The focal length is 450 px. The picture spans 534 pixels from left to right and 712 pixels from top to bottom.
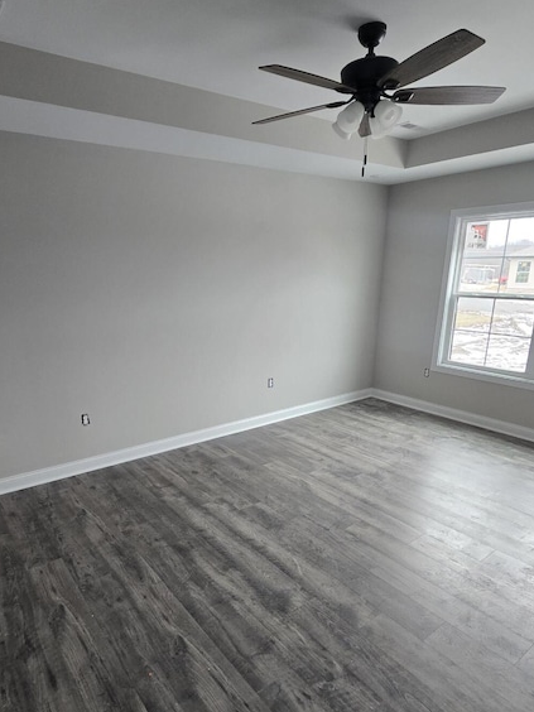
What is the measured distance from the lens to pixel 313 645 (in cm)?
196

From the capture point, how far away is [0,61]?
2.59 metres

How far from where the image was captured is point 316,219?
17.1 ft

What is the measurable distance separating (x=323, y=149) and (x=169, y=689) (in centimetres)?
402

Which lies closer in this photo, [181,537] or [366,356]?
[181,537]

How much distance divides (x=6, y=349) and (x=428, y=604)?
3.22 m

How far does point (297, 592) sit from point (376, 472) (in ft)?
5.68

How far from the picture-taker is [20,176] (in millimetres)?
3233

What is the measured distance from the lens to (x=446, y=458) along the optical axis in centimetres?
419

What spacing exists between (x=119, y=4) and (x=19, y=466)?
9.85 feet

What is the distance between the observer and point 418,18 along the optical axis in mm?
2599

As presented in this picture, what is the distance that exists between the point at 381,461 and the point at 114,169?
3.30 m

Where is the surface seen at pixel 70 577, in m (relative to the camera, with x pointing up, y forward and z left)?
(-1.25, 2.34, 1.11)

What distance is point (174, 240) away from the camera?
4059 mm

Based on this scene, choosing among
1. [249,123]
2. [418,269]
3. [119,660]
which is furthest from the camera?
[418,269]

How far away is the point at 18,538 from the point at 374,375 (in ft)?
15.7

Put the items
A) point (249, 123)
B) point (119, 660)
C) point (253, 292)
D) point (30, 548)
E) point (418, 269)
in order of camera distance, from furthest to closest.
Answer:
point (418, 269), point (253, 292), point (249, 123), point (30, 548), point (119, 660)

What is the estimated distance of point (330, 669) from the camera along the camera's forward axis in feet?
6.01

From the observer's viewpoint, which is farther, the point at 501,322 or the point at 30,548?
the point at 501,322

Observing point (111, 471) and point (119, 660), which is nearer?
point (119, 660)

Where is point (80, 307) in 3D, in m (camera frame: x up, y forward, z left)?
(0.36, 3.57, 1.49)

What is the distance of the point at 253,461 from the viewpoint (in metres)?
4.01

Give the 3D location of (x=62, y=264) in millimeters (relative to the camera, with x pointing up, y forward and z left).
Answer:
(672, 3456, 1560)
